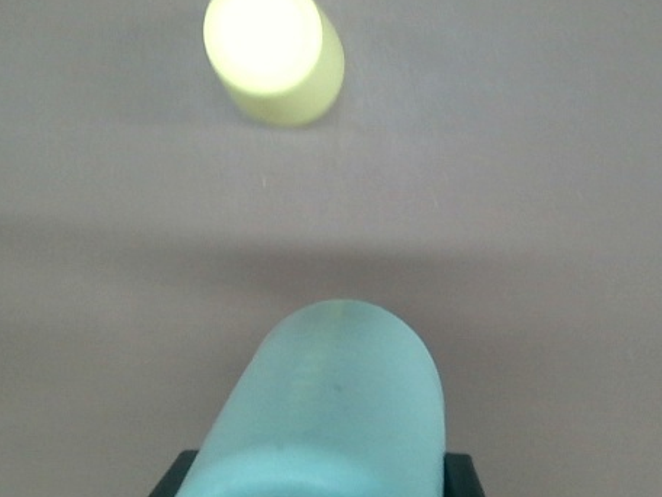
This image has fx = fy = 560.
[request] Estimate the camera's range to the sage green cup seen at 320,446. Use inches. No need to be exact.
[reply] Around 4 in.
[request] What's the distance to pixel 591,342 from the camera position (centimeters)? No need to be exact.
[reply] Somewhere near 37 cm.
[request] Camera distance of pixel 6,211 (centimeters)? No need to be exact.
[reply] I'd say 37 cm.
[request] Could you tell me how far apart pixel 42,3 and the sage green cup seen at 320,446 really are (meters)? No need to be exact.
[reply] My estimate is 0.35 m.
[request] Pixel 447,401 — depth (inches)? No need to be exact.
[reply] Somewhere near 15 in.
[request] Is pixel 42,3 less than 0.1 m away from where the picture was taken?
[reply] Nope
